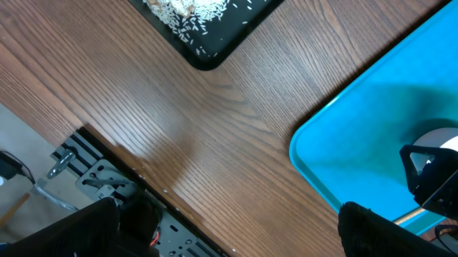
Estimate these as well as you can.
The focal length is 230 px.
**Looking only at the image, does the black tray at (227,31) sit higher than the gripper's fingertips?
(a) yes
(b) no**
a

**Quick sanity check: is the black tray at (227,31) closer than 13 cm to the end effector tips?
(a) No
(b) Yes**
a

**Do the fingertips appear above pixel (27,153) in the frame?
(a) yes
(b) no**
b

